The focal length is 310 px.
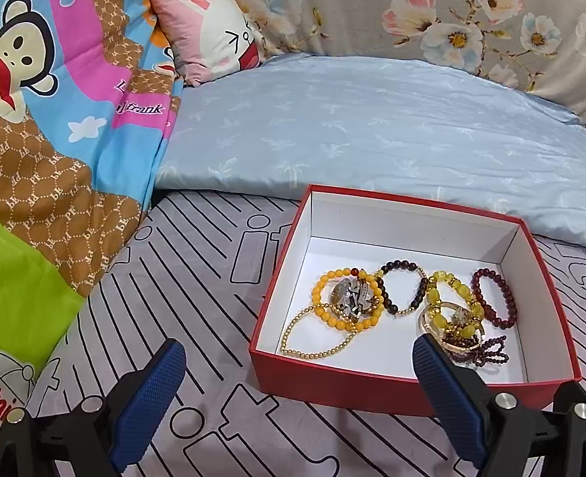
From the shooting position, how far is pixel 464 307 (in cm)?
25.5

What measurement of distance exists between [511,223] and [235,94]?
1.961 feet

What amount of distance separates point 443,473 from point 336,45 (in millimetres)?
1127

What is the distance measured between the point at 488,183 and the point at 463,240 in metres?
0.137

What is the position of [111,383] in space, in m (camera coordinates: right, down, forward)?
(-0.149, 0.116, 0.201)

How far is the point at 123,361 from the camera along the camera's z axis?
0.715 feet

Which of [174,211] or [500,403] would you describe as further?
[174,211]

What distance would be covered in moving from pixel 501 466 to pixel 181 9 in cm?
94.7

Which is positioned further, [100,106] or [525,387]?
[100,106]

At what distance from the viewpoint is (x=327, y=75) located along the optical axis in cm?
77.0

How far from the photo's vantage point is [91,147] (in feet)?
1.153

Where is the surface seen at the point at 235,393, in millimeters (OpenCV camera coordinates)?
(-43, 113, 204)

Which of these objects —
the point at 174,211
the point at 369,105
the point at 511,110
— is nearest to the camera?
the point at 174,211

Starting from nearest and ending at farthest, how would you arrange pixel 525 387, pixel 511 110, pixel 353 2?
pixel 525 387
pixel 511 110
pixel 353 2

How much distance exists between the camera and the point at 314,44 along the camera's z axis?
924mm

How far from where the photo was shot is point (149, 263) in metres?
0.307

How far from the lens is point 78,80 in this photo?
380 mm

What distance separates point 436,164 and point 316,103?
0.937 feet

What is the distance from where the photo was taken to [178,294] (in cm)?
27.3

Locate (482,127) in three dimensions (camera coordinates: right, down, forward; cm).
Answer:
(40.3, -24.2, 54.2)

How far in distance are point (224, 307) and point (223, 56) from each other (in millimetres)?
770

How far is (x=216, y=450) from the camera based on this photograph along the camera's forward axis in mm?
170

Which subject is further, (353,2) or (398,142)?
(353,2)
